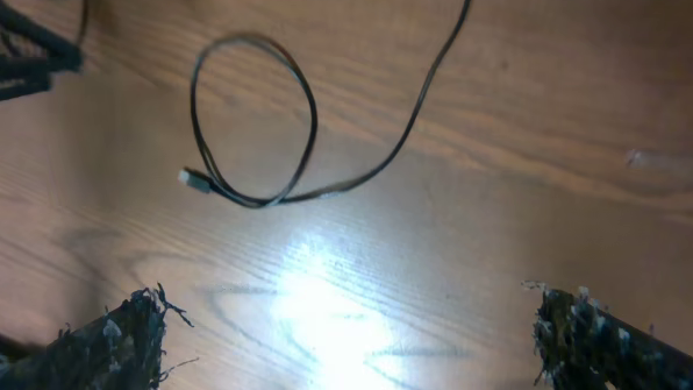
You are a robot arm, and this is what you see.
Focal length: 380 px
1. What depth does the camera see point x=666, y=15 at (centimetres)?
Around 31.3 cm.
2. I'd like to know the distance between point x=263, y=317 and point x=445, y=104. Give it in centimetres.
Around 29.9 cm.
3. Report the depth value at point x=263, y=317. Give it in centimetres.
Around 42.5 cm.
4. Could you check if point x=445, y=104 is closer to the camera than 50 cm? True or false?
True.
5. Next: point x=191, y=270 or point x=455, y=85, which is closer to the camera?
Point x=455, y=85.
6. Need the farther of point x=608, y=214 and point x=314, y=282 from the camera.
Point x=314, y=282.
